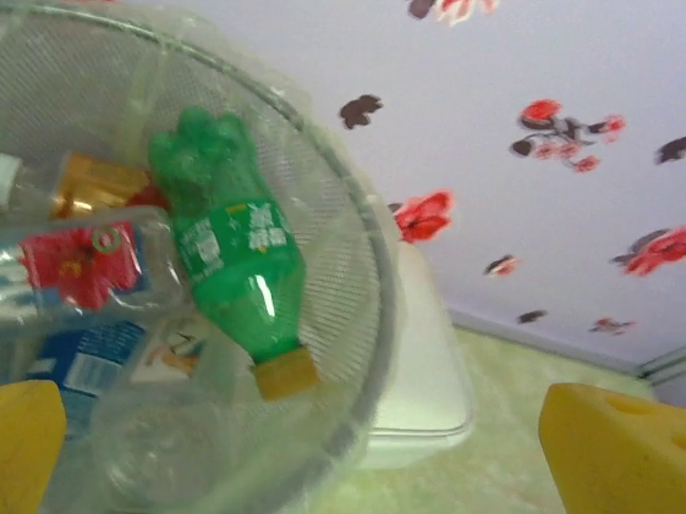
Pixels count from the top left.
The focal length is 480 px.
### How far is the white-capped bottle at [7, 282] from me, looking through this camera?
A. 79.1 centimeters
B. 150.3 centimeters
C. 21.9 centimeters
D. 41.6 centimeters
C.

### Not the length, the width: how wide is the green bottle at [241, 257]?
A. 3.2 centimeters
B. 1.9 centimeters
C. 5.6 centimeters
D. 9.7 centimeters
C.

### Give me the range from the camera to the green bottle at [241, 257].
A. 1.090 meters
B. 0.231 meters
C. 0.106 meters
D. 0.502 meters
B.

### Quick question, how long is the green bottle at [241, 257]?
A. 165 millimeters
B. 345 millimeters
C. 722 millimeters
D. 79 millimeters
A.

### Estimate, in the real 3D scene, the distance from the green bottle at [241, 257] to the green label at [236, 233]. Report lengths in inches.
0.5 inches

